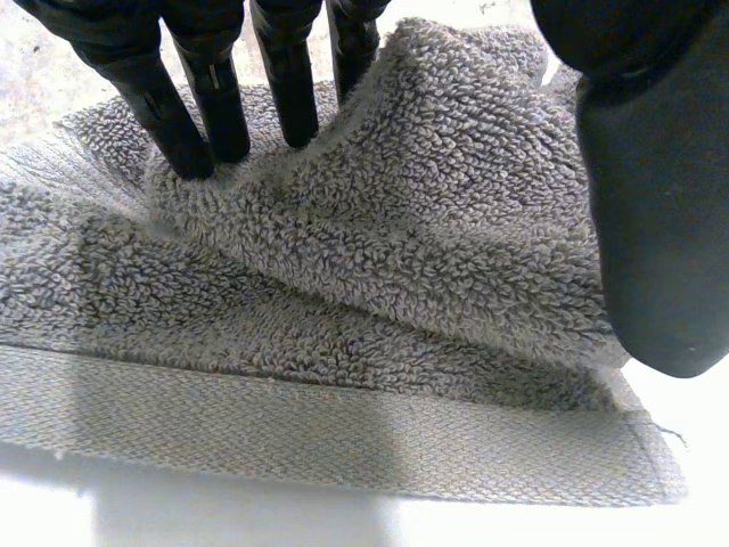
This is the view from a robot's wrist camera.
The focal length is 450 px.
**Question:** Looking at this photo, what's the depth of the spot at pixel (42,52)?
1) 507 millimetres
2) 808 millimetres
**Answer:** 1)

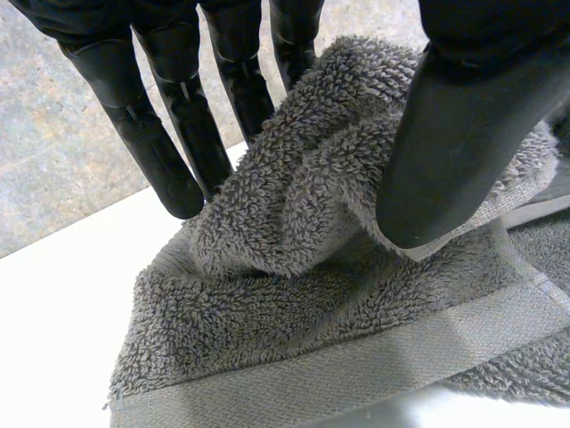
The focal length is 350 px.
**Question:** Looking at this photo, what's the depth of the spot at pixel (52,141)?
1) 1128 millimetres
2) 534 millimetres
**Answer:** 2)

